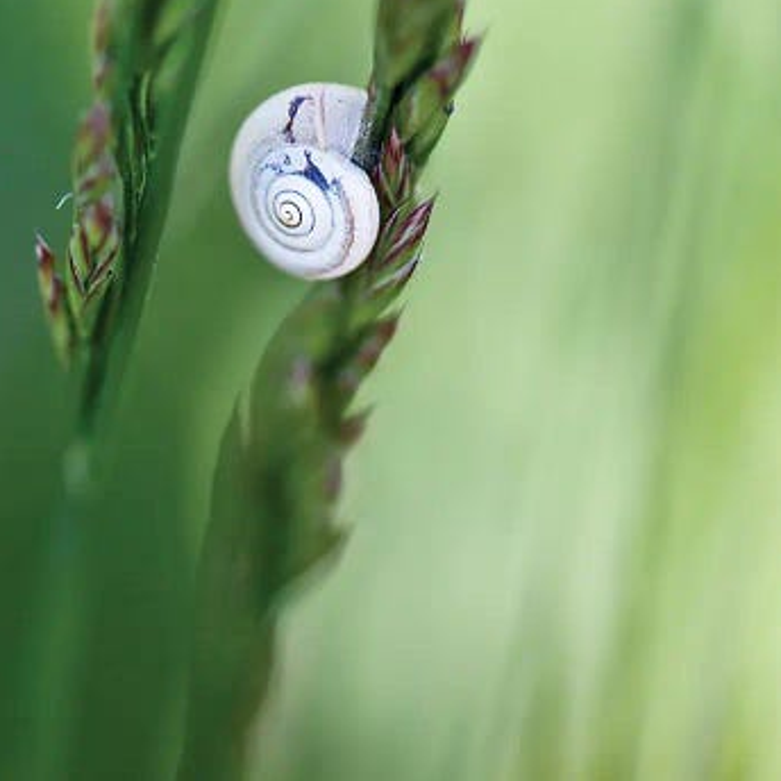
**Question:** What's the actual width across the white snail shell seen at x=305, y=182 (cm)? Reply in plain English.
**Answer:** The white snail shell seen at x=305, y=182 has a width of 0.8cm.

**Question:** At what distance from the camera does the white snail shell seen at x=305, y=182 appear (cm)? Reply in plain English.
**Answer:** In camera coordinates, the white snail shell seen at x=305, y=182 has a depth of 13.5cm.

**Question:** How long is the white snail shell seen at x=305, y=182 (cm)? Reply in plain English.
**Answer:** In real life, the white snail shell seen at x=305, y=182 is about 1.1cm long.

